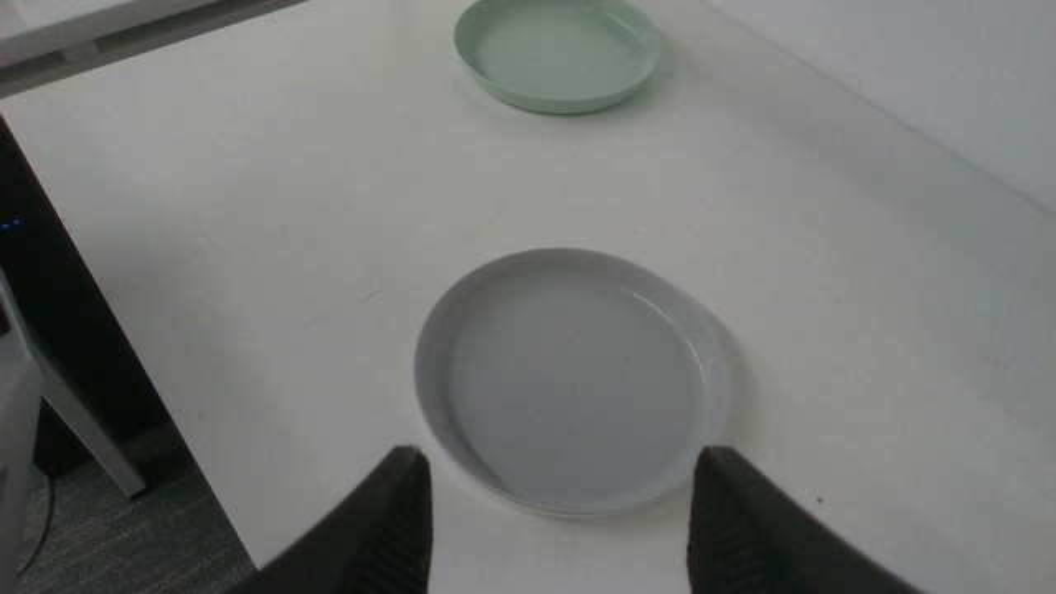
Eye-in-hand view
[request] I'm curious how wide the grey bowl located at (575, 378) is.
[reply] 18.7 cm
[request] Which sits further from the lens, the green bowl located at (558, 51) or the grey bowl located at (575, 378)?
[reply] The green bowl
